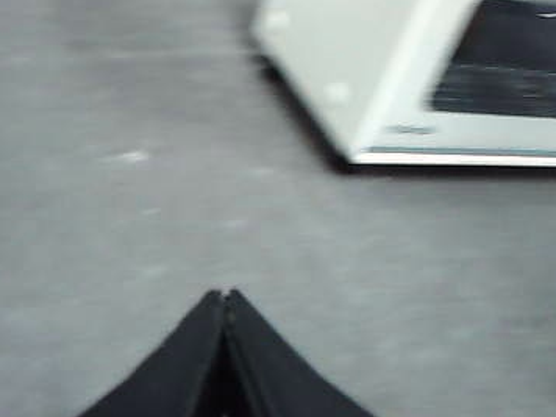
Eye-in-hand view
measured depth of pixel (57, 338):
33.9 centimetres
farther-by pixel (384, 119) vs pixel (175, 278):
9.9 centimetres
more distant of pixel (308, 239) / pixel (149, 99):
pixel (149, 99)
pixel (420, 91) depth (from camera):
48.9 centimetres
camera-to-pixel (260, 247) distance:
44.0 centimetres
